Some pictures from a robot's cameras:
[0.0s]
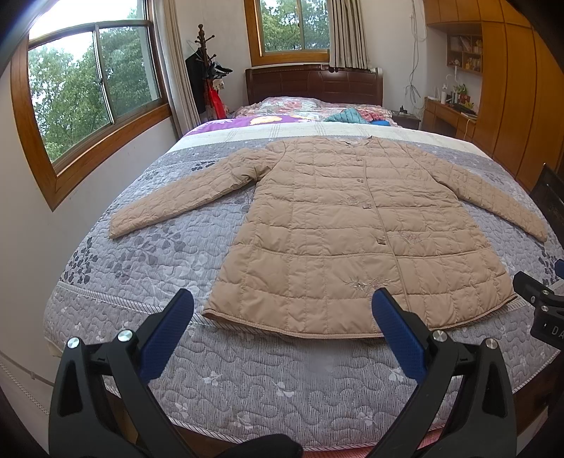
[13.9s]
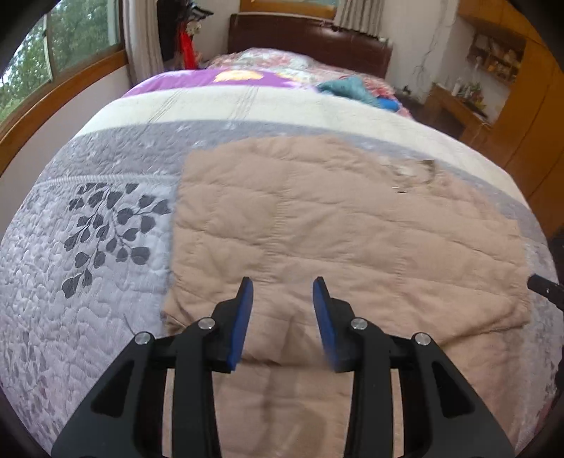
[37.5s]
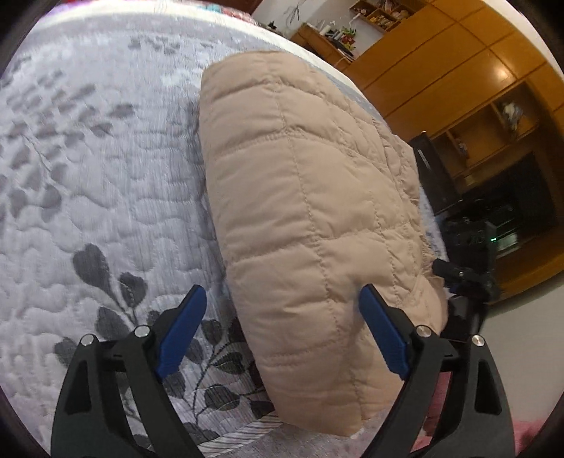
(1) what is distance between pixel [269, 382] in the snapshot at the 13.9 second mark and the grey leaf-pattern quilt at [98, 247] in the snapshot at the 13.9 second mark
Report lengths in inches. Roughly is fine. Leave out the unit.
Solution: 9
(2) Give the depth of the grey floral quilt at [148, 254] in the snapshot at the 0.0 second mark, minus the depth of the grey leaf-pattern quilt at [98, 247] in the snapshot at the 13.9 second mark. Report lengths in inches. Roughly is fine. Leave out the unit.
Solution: 7
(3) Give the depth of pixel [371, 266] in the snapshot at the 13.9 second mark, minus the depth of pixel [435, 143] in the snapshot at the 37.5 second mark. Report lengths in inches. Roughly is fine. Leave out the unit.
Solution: -43
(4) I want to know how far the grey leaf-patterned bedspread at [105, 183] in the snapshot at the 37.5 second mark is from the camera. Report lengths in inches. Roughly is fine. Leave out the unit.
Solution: 4
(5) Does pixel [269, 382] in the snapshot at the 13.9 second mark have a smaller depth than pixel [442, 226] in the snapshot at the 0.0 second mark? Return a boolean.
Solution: true
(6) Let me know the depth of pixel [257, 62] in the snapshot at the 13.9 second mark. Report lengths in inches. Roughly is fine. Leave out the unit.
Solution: 58
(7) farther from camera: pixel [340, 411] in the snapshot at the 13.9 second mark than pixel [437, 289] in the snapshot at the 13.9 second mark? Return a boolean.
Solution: false
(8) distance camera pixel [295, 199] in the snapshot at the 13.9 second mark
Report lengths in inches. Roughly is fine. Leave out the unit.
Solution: 8
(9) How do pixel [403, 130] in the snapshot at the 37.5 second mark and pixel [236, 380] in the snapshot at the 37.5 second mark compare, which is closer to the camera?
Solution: pixel [236, 380] in the snapshot at the 37.5 second mark
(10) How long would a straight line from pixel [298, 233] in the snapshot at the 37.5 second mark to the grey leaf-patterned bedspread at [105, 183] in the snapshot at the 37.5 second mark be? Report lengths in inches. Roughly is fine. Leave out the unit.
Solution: 5
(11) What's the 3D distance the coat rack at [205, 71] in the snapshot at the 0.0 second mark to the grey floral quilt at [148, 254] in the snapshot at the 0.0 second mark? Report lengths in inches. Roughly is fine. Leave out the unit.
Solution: 91
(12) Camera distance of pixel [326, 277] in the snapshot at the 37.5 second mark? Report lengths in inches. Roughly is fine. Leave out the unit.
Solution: 4
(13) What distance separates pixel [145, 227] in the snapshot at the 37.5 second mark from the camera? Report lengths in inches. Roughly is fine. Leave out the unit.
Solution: 4
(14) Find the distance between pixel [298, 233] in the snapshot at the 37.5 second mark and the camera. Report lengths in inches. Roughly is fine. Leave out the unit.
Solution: 4
